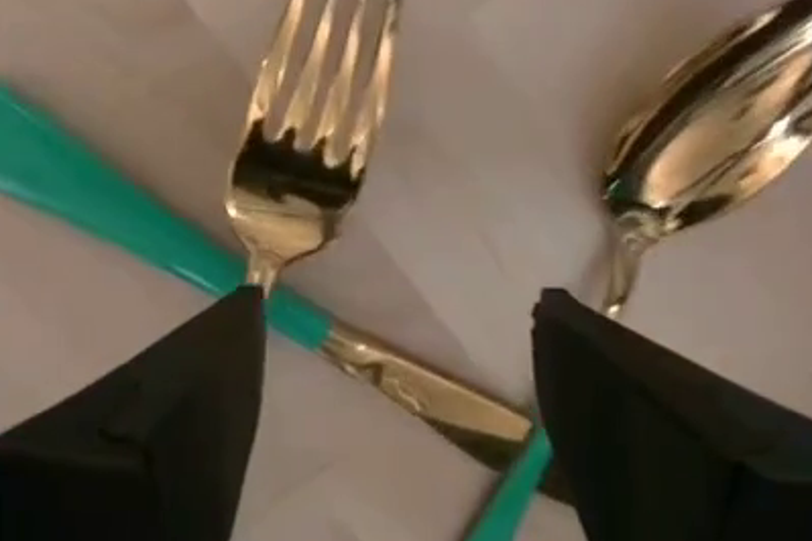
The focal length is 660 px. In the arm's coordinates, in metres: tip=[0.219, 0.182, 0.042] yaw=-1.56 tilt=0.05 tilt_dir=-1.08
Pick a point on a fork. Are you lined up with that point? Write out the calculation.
Fork: at (304, 151)
Going straight down, the gripper lands at: (376, 220)
Gap right in the picture ≈ -0.016 m
Gap up in the picture ≈ 0.021 m
Picture right, in the arm's axes = (cos(yaw), sin(yaw)) = (cos(-1.56), sin(-1.56)) = (0.011, -1.000)
Picture up, in the arm's axes = (-sin(yaw), cos(yaw)) = (1.000, 0.011)
Move = gap right · picture right + gap up · picture up = -0.016 · (0.011, -1.000) + 0.021 · (1.000, 0.011) = (0.021, 0.016) m
Target = tip + move = (0.219, 0.182) + (0.021, 0.016) = (0.240, 0.198) m
Length of the move = √(0.021² + 0.016²) = 0.026 m
Lined up (within 0.02 m)? 0.026 ≥ 0.02, so no
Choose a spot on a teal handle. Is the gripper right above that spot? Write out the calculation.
Teal handle: at (5, 143)
Going straight down, the gripper lands at: (376, 220)
Gap right in the picture ≈ -0.077 m
Gap up in the picture ≈ 0.020 m
Picture right, in the arm's axes = (cos(yaw), sin(yaw)) = (cos(-1.56), sin(-1.56)) = (0.011, -1.000)
Picture up, in the arm's axes = (-sin(yaw), cos(yaw)) = (1.000, 0.011)
Move = gap right · picture right + gap up · picture up = -0.077 · (0.011, -1.000) + 0.020 · (1.000, 0.011) = (0.019, 0.077) m
Target = tip + move = (0.219, 0.182) + (0.019, 0.077) = (0.238, 0.259) m
Length of the move = √(0.019² + 0.077²) = 0.079 m
Lined up (within 0.02 m)? 0.079 ≥ 0.02, so no
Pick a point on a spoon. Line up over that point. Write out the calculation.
Spoon: at (733, 118)
Going straight down, the gripper lands at: (376, 220)
Gap right in the picture ≈ 0.070 m
Gap up in the picture ≈ 0.025 m
Picture right, in the arm's axes = (cos(yaw), sin(yaw)) = (cos(-1.56), sin(-1.56)) = (0.011, -1.000)
Picture up, in the arm's axes = (-sin(yaw), cos(yaw)) = (1.000, 0.011)
Move = gap right · picture right + gap up · picture up = 0.070 · (0.011, -1.000) + 0.025 · (1.000, 0.011) = (0.026, -0.070) m
Target = tip + move = (0.219, 0.182) + (0.026, -0.070) = (0.245, 0.112) m
Length of the move = √(0.026² + (-0.070)²) = 0.075 m
Lined up before moving (within 0.02 m)? 0.075 ≥ 0.02, so no
